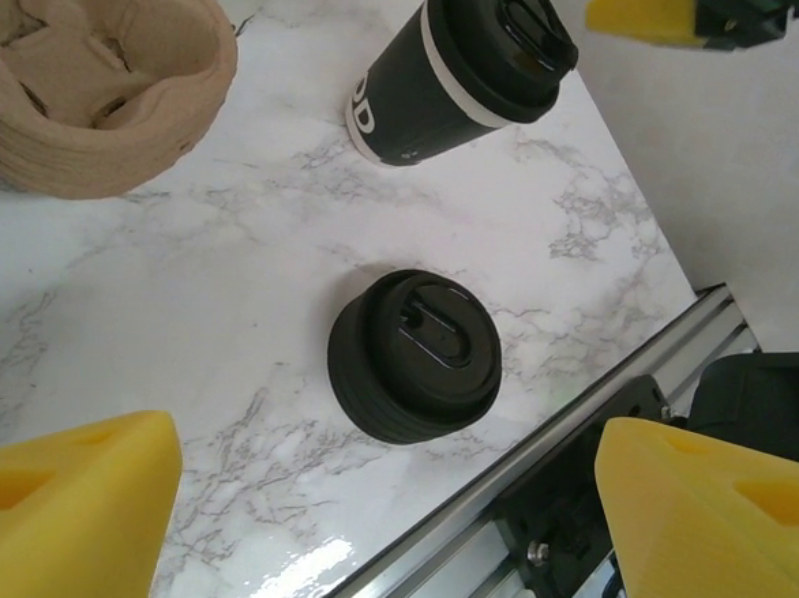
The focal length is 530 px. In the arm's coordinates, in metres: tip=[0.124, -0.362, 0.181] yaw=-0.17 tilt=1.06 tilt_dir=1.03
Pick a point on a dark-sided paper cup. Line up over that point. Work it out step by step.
Dark-sided paper cup: at (477, 61)
Spot straight below the gripper: (174, 489)
Offset right in the image ≈ 0.077 m
Offset up in the image ≈ 0.185 m
Image right, in the arm's axes = (cos(yaw), sin(yaw)) = (cos(-0.17), sin(-0.17)) = (0.986, -0.169)
Image up, in the arm's axes = (-sin(yaw), cos(yaw)) = (0.169, 0.986)
Move = offset right · image right + offset up · image up = 0.077 · (0.986, -0.169) + 0.185 · (0.169, 0.986) = (0.107, 0.169) m
New position = tip + move = (0.124, -0.362) + (0.107, 0.169) = (0.231, -0.193) m
Length of the move = √(0.107² + 0.169²) = 0.200 m
Lined up before moving (within 0.02 m)? 0.200 ≥ 0.02, so no
